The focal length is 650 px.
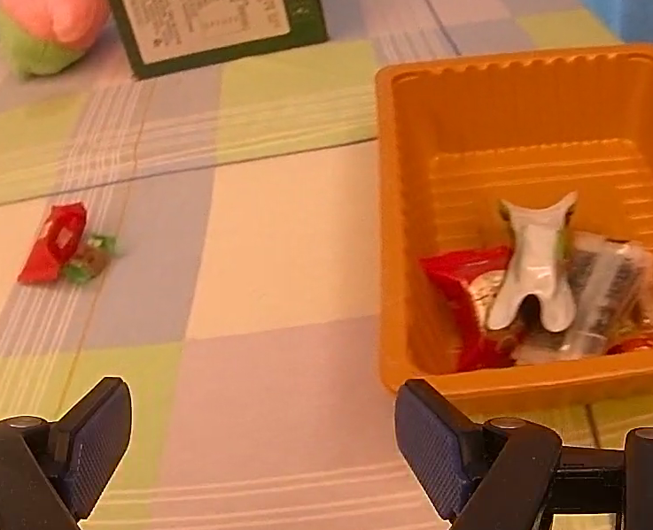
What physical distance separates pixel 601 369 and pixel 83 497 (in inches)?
8.72

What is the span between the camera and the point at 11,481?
7.4 centimetres

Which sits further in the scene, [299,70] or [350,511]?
[299,70]

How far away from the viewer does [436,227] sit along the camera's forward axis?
1.400 ft

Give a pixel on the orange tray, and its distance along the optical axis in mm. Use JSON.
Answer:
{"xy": [602, 188], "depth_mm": 427}

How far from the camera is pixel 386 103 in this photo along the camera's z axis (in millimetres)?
425

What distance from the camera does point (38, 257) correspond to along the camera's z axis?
0.448m

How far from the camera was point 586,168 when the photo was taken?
444mm

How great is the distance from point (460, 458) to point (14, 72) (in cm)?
77.7

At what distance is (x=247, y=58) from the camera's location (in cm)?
64.3

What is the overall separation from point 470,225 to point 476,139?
80 millimetres

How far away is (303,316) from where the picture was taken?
395 mm

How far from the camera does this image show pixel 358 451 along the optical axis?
12.74 inches

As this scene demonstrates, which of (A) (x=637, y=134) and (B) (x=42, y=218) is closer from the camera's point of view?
(A) (x=637, y=134)

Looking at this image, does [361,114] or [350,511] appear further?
[361,114]

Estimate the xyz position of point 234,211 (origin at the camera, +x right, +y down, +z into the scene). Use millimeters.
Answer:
(-66, -38, 474)

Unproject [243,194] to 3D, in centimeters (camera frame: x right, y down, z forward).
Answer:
(-6.1, -5.2, 48.9)

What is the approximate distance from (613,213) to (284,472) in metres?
0.265
